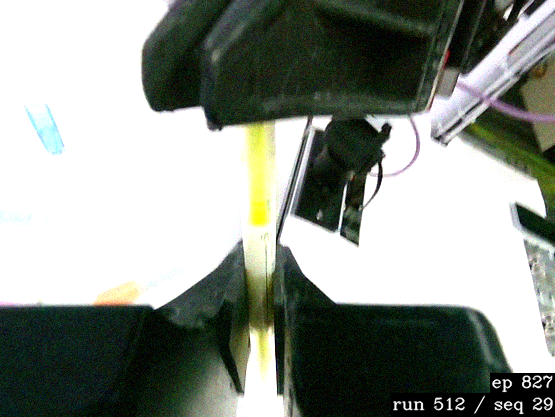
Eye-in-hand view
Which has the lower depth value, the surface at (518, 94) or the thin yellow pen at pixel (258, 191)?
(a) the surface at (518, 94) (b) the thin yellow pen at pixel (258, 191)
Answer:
b
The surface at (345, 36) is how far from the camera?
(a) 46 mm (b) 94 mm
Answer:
b
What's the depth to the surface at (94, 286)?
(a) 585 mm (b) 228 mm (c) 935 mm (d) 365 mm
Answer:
d
